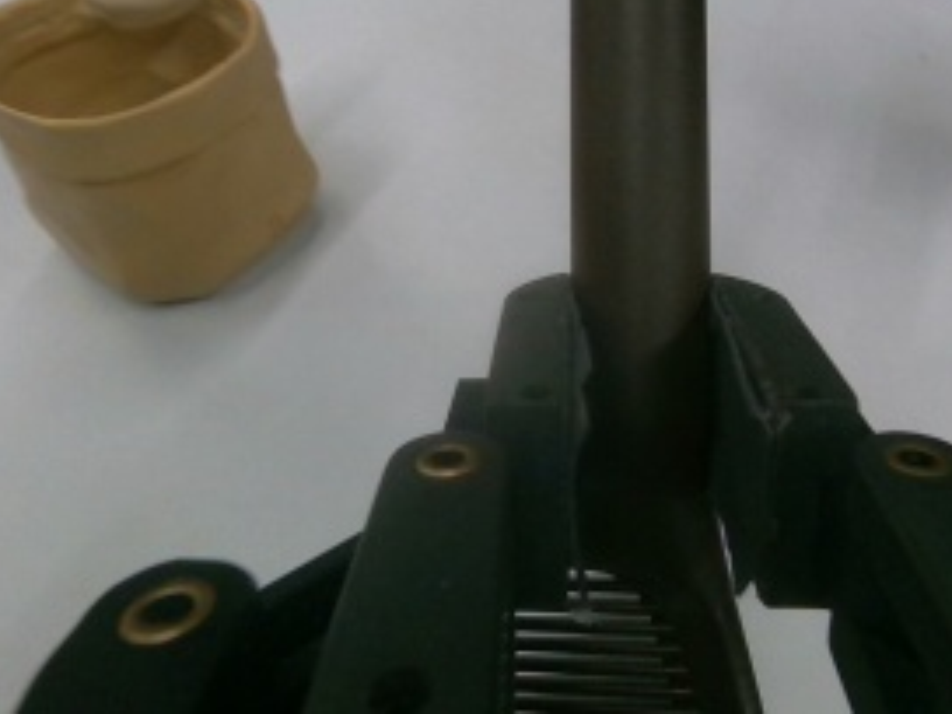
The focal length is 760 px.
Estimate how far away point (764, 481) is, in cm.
7.5
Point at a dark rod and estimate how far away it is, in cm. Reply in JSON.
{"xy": [642, 204], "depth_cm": 8.1}
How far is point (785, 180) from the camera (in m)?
0.329
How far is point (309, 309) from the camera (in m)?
0.251
